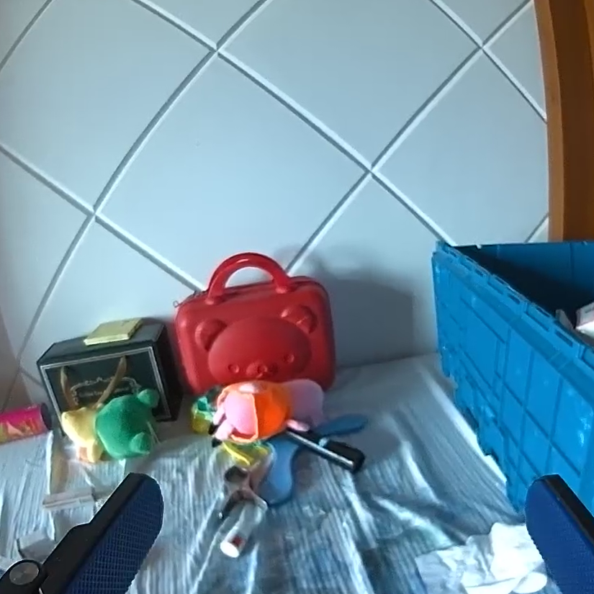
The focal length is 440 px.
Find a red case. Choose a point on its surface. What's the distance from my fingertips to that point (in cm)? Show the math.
Where the fingertips would meet: pixel (345, 463), depth ~ 13.1 cm
Red case: pixel (272, 328), depth ~ 78.6 cm
Forward = object depth - fingertip depth = 78.6 - 13.1 = 65.5 cm
Right of the fingertips ~ -13.2 cm
Down from the fingertips ~ -6.9 cm
Distance = sqrt(forward**2 + right**2 + down**2) = sqrt(65.5**2 + (-13.2)**2 + (-6.9)**2) = 67.2 cm
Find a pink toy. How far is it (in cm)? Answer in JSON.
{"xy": [255, 410], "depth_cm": 65.9}
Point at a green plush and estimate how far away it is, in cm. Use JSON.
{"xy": [124, 423], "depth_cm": 70.3}
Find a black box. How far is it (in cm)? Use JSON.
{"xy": [88, 367], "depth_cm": 76.3}
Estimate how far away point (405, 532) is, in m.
0.55
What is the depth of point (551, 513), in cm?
9.3
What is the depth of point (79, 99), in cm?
68.2
